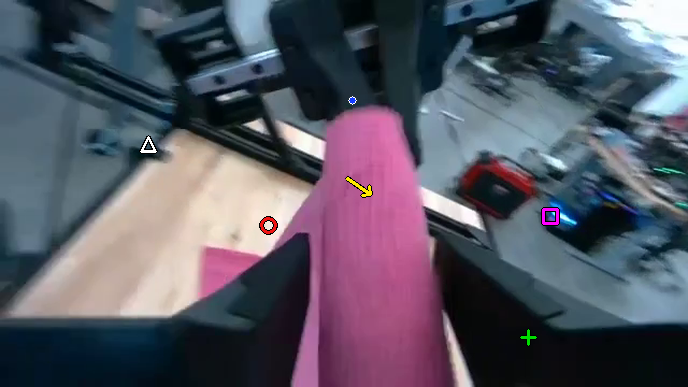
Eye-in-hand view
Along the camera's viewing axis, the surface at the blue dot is 131 millimetres out.
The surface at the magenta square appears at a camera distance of 3052 millimetres.
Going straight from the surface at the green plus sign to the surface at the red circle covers 561 millimetres.
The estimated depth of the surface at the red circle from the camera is 598 millimetres.
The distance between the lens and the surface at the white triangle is 597 millimetres.
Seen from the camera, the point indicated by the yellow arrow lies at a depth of 94 millimetres.
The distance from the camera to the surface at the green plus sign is 61 millimetres.
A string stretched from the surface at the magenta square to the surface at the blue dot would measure 3459 millimetres.
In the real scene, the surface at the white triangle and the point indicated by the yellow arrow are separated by 612 millimetres, point to point.
